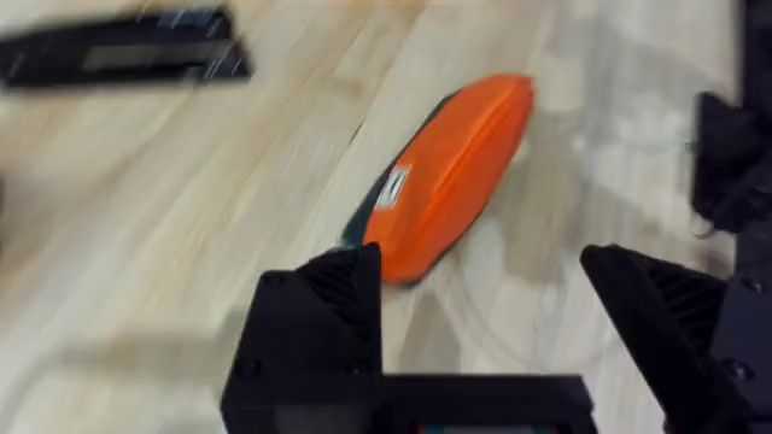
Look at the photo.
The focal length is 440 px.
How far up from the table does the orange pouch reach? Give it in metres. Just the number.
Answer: 0.096
